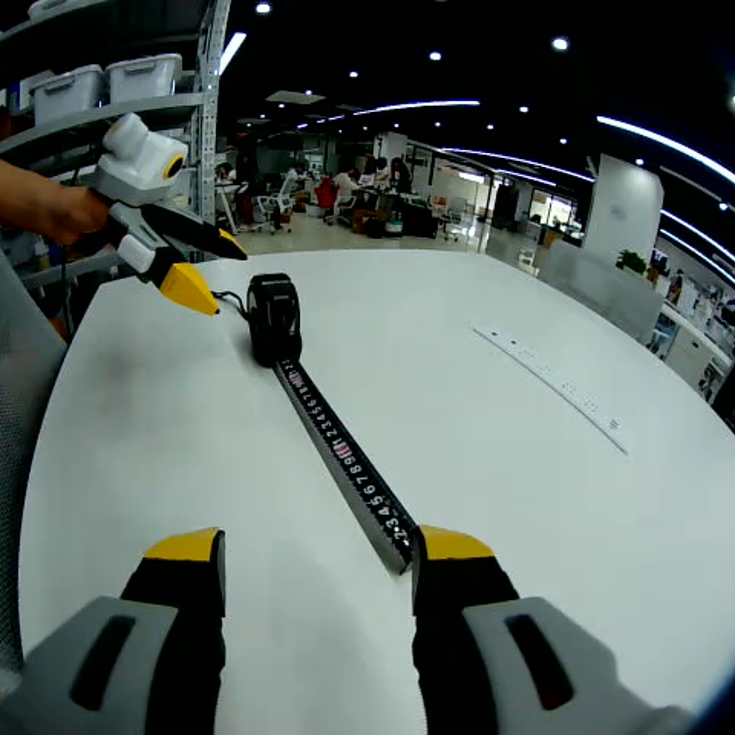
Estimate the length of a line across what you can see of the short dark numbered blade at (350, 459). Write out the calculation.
True size ~ 2.8 cm
Endpoints: (331, 472), (364, 451)
Apparent size = sqrt((364 - 331)**2 + (472 - 451)**2) = 39 px
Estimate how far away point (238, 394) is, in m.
0.300
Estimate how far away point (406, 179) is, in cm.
465.6
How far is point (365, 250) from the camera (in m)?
0.792
